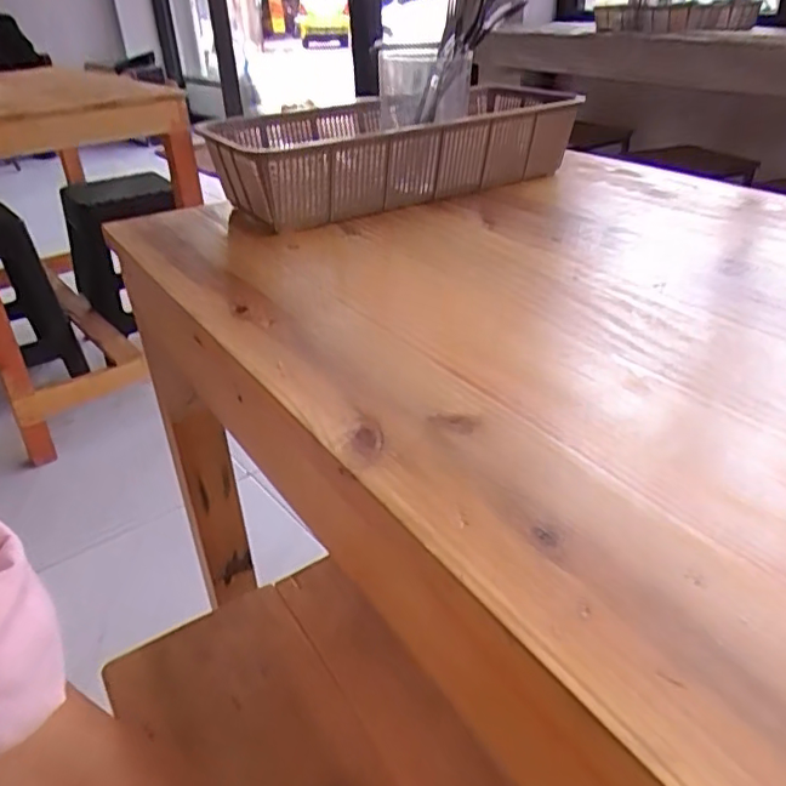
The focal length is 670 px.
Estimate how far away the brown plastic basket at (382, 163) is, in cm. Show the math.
Edge pixels: (217, 176), (574, 124)
Physical size ≈ 33.6 cm
Size in the image = √((574 - 217)² + (176 - 124)²) = 361 px
Distance from the camera = focal length × physical size / size in the image = 670 × 33.6 / 361 = 62.4 cm
